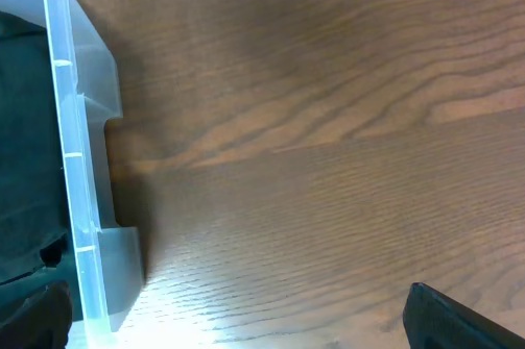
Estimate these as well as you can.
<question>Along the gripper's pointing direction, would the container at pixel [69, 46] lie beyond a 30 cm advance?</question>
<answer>nope</answer>
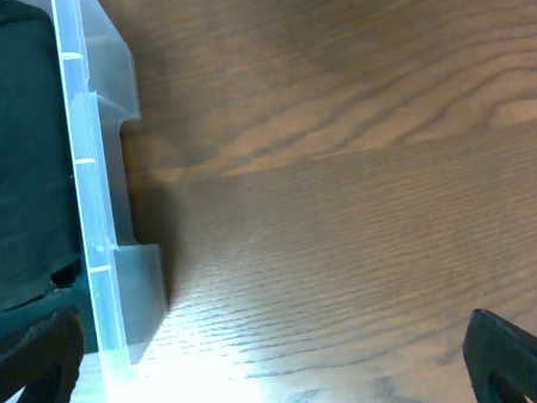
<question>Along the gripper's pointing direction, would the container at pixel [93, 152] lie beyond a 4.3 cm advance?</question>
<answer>yep</answer>
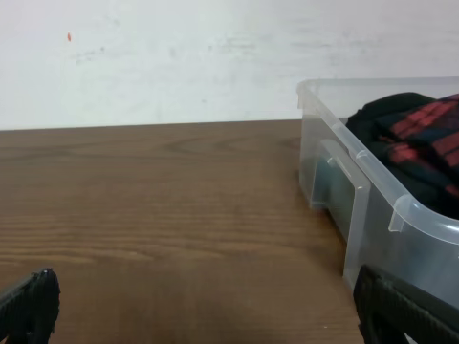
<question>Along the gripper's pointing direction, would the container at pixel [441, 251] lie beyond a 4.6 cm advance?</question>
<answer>yep</answer>
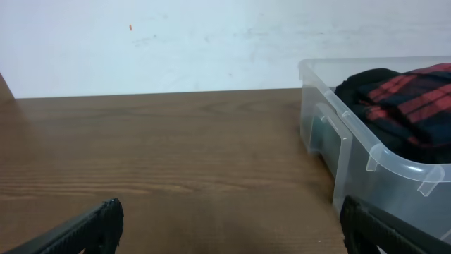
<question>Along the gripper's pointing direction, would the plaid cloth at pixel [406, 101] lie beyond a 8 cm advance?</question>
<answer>yep</answer>
